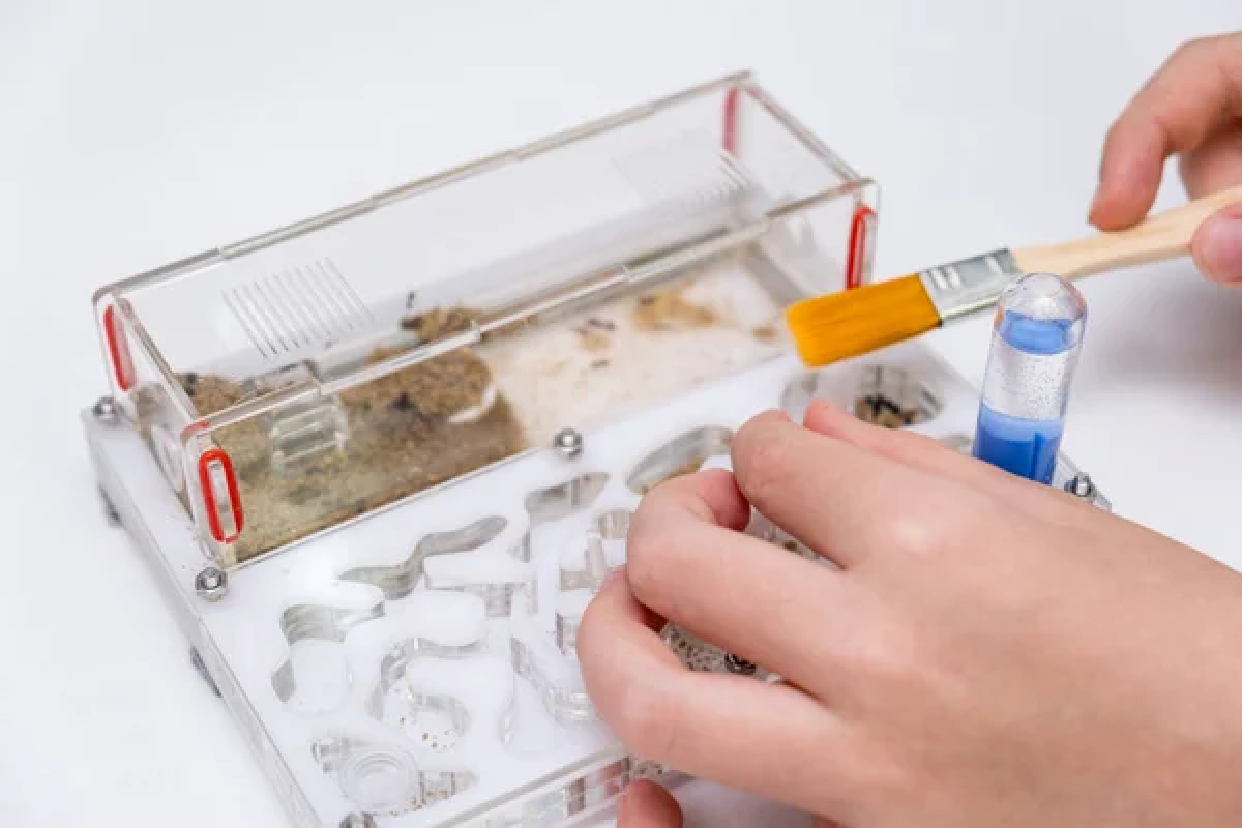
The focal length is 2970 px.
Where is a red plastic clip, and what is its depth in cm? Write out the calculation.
Position in the image: (212, 493)
Edge pixels: (212, 450), (228, 541)
Apparent size = √((228 - 212)² + (541 - 450)²) = 92 px
True size ≈ 2.2 cm
Depth = focal length × true size / apparent size = 2970 × 2.2 / 92 = 71.0 cm
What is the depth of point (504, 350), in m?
0.766
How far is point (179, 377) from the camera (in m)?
0.734
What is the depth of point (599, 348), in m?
0.776
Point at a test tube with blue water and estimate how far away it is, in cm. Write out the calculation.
Position in the image: (1029, 375)
Edge pixels: (1013, 472), (1048, 274)
Apparent size = √((1048 - 1013)² + (472 - 274)²) = 201 px
True size ≈ 4.5 cm
Depth = focal length × true size / apparent size = 2970 × 4.5 / 201 = 66.5 cm
